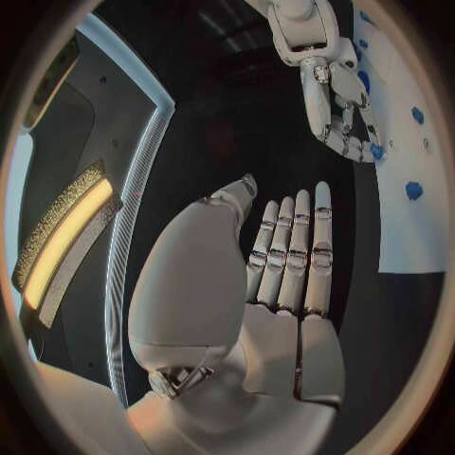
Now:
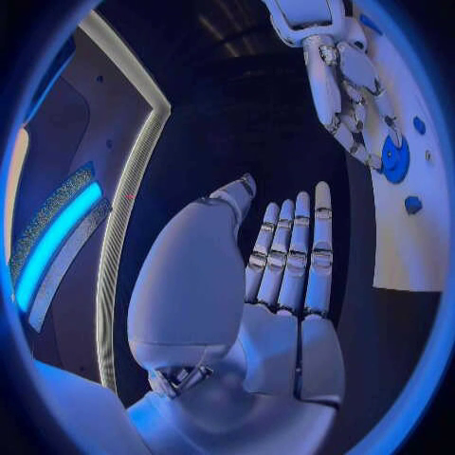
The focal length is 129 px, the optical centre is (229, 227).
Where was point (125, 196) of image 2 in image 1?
[132, 194]
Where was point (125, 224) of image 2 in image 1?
[133, 222]
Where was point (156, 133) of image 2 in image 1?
[161, 130]
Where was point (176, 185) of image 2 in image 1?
[183, 181]
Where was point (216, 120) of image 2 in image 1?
[221, 116]
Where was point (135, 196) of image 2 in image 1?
[141, 194]
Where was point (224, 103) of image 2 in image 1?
[228, 99]
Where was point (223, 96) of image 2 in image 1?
[227, 91]
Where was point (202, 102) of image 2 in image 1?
[206, 98]
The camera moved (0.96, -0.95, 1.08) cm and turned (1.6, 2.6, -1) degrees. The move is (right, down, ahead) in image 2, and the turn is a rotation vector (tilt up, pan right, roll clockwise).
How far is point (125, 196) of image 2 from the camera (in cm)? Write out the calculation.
Match in image 1: (132, 194)
Lens distortion: too large to triangulate
Depth by eye ≈ 102.7 cm
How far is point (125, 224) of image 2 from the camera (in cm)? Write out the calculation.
Match in image 1: (133, 222)
Lens distortion: too large to triangulate
Depth by eye ≈ 102.5 cm
